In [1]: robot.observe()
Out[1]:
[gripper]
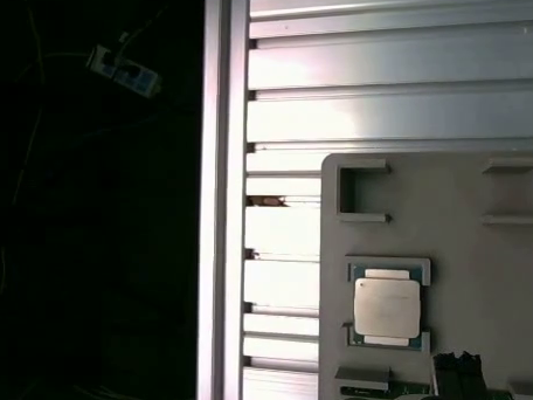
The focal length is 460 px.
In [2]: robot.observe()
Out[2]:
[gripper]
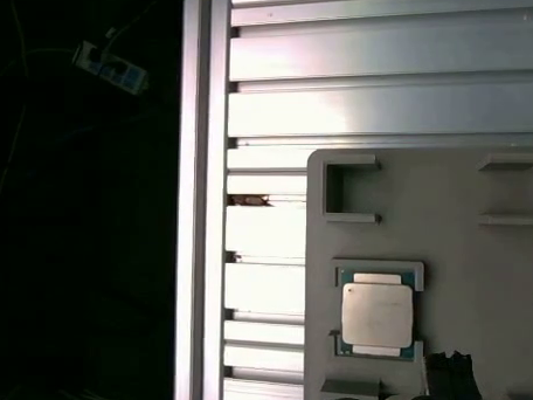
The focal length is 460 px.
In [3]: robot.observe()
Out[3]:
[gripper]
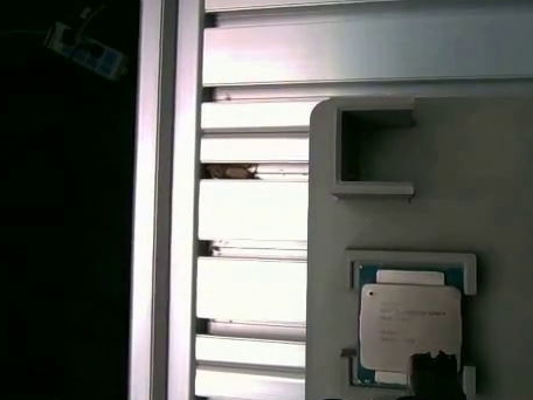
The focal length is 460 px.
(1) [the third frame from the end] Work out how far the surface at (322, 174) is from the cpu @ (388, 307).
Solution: My estimate is 100 mm.
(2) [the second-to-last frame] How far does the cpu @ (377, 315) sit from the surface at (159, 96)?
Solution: roughly 1193 mm
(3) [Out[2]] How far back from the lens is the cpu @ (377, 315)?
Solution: About 275 mm from the camera.
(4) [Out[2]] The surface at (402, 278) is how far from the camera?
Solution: 276 mm, roughly.
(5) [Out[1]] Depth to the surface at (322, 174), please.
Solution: 325 mm, roughly.
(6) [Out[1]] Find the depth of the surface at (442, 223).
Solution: Its depth is about 299 mm.
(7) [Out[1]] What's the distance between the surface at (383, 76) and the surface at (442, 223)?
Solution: 110 mm or so.
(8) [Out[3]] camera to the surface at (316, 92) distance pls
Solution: It's 229 mm away.
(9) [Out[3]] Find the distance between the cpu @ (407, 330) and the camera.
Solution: Looks like 193 mm.
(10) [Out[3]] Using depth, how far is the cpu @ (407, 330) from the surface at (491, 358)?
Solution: Roughly 41 mm in a straight line.
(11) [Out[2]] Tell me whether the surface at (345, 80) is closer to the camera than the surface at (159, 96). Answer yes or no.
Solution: yes
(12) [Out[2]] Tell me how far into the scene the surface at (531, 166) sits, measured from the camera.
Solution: I'd say 252 mm.
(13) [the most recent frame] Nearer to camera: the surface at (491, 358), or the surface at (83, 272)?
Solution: The surface at (491, 358) sits closer.
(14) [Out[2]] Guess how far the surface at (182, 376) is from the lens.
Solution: That's 332 mm.
